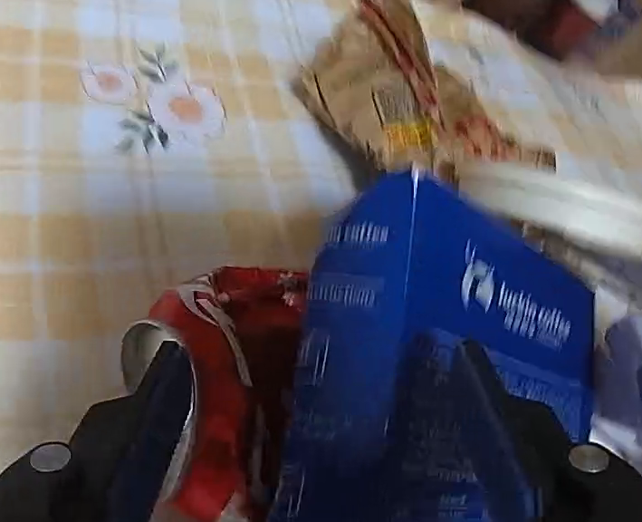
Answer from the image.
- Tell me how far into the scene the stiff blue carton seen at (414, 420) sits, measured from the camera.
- 4.8 inches.
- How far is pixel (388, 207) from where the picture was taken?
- 5.2 inches.
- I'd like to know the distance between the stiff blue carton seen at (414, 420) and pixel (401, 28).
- 7.7 inches.
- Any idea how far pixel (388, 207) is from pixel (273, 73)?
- 7.2 inches.
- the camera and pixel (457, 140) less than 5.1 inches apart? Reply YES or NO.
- NO.
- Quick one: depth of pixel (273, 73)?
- 11.3 inches.
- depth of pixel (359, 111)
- 9.5 inches.
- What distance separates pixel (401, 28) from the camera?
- 9.8 inches.
